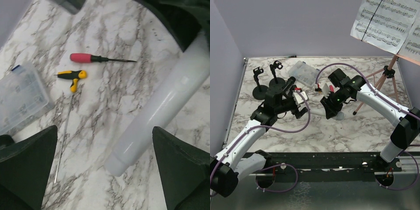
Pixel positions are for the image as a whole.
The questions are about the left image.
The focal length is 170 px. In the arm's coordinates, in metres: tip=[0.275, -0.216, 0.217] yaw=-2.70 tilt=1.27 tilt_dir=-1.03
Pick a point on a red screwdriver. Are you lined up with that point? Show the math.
Red screwdriver: at (98, 58)
Going straight down, the gripper lands at: (118, 141)
Offset right in the picture ≈ -0.080 m
Offset up in the picture ≈ 0.225 m
Picture right, in the arm's axes = (cos(yaw), sin(yaw)) = (cos(-2.70), sin(-2.70)) = (-0.904, -0.427)
Picture up, in the arm's axes = (-sin(yaw), cos(yaw)) = (0.427, -0.904)
Move = offset right × picture right + offset up × picture up = -0.080 × (-0.904, -0.427) + 0.225 × (0.427, -0.904) = (0.168, -0.169) m
New position = tip + move = (0.275, -0.216) + (0.168, -0.169) = (0.443, -0.385) m
Distance to move = √(0.168² + (-0.169)²) = 0.238 m
Lined up (within 0.02 m)? 0.238 ≥ 0.02, so no
